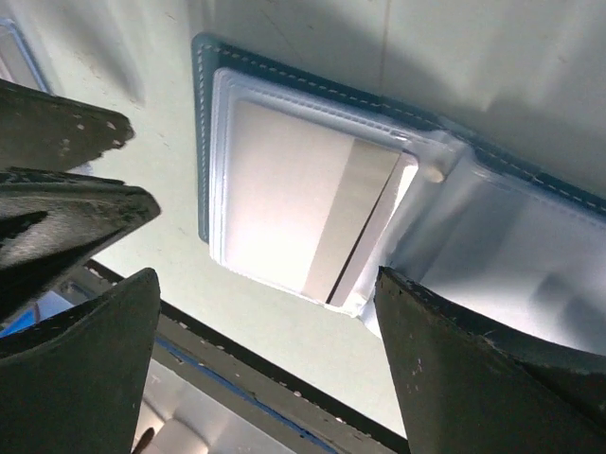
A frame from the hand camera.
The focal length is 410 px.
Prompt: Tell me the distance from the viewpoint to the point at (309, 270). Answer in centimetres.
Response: 15.9 cm.

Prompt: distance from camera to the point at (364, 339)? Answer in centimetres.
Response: Looks like 19.9 cm.

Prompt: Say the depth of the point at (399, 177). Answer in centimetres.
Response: It's 11.8 cm away.

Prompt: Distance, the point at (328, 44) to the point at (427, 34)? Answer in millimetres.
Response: About 27 mm, straight-line.

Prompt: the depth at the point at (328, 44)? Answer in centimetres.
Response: About 11.3 cm.

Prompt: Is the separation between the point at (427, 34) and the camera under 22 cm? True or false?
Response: true

